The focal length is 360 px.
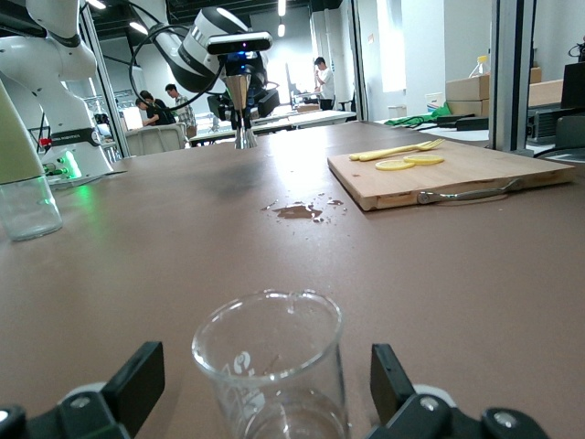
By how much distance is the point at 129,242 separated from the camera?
0.419 meters

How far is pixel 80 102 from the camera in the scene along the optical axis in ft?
3.337

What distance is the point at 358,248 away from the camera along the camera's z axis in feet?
1.008

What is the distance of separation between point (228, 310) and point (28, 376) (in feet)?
0.416

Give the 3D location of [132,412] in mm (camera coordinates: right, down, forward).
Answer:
(-56, 65, 120)

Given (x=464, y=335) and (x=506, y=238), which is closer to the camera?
(x=464, y=335)

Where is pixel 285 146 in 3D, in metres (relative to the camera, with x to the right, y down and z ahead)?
(-0.030, -0.243, 1.158)

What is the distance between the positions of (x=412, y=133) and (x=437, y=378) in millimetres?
947

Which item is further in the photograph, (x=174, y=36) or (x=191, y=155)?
(x=191, y=155)

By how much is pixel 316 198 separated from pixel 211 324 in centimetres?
32.2

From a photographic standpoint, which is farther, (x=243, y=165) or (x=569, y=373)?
(x=243, y=165)

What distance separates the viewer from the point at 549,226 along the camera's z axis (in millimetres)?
294

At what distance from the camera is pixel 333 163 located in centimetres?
62.5

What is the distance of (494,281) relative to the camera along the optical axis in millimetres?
227

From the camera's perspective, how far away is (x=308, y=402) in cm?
15.2

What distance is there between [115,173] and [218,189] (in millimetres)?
697

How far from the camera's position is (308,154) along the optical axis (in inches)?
36.22

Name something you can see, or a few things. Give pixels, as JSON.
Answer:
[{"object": "beaker", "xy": [271, 367]}]
